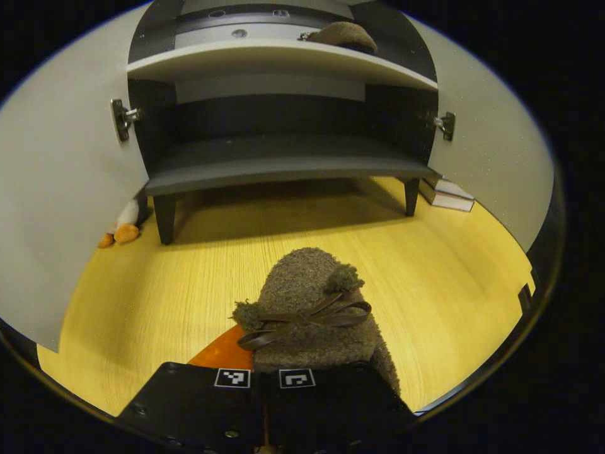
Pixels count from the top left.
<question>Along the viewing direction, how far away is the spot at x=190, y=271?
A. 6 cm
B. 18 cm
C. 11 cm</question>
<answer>B. 18 cm</answer>
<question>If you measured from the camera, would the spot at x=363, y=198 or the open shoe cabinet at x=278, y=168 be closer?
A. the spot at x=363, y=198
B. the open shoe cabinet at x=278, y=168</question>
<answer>B. the open shoe cabinet at x=278, y=168</answer>
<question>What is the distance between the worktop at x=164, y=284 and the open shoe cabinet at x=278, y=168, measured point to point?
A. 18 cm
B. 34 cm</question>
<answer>A. 18 cm</answer>
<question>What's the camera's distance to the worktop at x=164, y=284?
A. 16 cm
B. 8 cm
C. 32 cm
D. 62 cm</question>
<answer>A. 16 cm</answer>
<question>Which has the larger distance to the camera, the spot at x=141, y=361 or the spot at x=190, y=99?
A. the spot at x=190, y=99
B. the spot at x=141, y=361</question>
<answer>A. the spot at x=190, y=99</answer>
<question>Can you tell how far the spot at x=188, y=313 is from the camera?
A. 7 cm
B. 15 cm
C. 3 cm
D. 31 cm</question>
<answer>B. 15 cm</answer>
